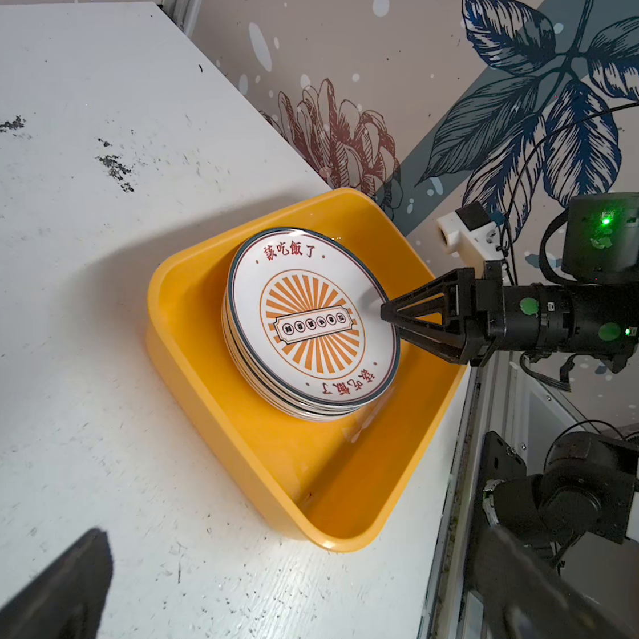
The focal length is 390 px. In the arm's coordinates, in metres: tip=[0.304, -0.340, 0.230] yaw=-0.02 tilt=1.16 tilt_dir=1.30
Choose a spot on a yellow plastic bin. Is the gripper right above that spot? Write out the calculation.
Yellow plastic bin: pixel (324, 476)
Where the gripper would land: (122, 596)
Error right in the picture ≈ 0.158 m
Error up in the picture ≈ 0.089 m
Picture right, in the arm's axes = (cos(yaw), sin(yaw)) = (cos(-0.02), sin(-0.02)) = (1.000, -0.020)
Picture up, in the arm's axes = (-sin(yaw), cos(yaw)) = (0.020, 1.000)
Move = error right × picture right + error up × picture up = 0.158 × (1.000, -0.020) + 0.089 × (0.020, 1.000) = (0.160, 0.086) m
Target = tip + move = (0.304, -0.340) + (0.160, 0.086) = (0.464, -0.254) m
Length of the move = √(0.160² + 0.086²) = 0.182 m
Lined up (within 0.02 m)? 0.182 ≥ 0.02, so no
